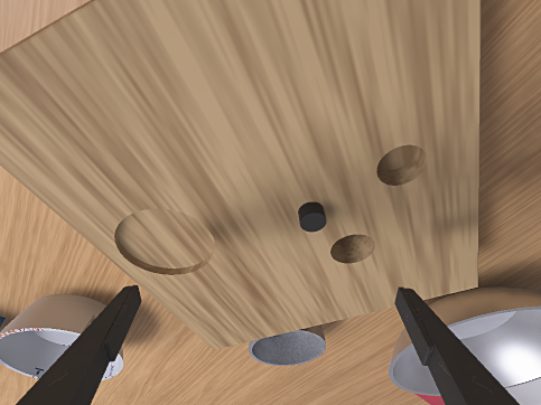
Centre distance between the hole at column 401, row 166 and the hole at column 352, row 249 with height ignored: 1.8 inches
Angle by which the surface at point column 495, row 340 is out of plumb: 52 deg
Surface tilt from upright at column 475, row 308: 29 deg
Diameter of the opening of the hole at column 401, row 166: 0.7 inches
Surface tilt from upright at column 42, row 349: 20 deg
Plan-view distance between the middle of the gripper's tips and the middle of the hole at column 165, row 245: 1.7 inches
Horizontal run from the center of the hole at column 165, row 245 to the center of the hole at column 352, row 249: 3.3 inches
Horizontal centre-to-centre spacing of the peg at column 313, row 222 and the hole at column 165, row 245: 2.5 inches
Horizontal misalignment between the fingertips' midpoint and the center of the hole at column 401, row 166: 2.3 inches
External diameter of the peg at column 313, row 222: 0.4 inches
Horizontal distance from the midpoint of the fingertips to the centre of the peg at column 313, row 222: 0.9 inches
